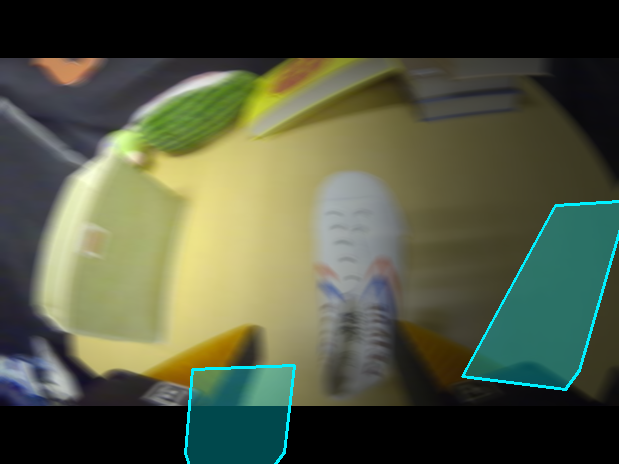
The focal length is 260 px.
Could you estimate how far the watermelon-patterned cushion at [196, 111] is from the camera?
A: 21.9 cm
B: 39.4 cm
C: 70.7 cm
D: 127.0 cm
B
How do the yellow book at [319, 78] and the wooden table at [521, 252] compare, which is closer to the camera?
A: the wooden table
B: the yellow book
A
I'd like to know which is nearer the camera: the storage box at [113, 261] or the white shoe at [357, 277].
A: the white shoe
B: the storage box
A
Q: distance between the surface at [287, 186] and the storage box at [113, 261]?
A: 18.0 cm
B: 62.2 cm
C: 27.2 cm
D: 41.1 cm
C
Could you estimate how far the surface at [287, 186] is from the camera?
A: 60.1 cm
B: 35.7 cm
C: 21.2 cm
B
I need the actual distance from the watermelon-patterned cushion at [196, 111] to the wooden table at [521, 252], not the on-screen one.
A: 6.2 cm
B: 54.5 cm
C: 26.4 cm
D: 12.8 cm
B
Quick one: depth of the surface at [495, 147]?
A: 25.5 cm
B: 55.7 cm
A
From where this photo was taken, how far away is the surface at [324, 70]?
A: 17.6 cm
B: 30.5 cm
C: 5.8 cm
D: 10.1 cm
B
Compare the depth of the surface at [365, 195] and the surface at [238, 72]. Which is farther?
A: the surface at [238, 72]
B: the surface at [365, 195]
A
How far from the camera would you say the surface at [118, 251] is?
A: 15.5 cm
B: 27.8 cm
B
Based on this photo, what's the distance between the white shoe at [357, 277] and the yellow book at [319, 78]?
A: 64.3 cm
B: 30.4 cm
B
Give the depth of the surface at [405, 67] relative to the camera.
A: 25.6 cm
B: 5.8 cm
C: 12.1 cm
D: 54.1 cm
A
